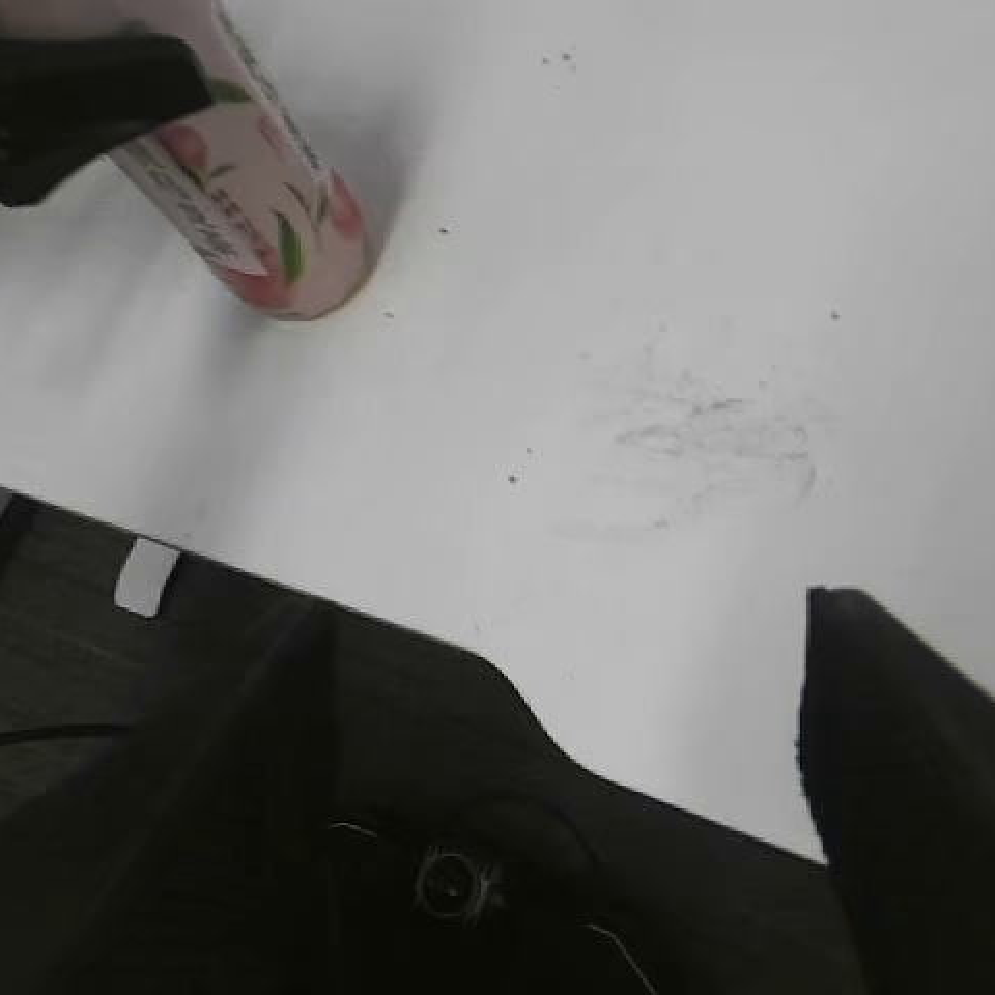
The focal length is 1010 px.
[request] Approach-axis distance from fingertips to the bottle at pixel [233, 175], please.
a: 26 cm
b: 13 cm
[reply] a
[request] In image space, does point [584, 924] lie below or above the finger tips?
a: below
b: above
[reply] a
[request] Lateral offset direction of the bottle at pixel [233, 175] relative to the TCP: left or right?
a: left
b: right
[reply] a
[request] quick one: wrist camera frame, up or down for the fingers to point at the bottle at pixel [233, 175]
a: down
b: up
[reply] b
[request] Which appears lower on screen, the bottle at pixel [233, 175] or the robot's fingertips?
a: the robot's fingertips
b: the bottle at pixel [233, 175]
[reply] a
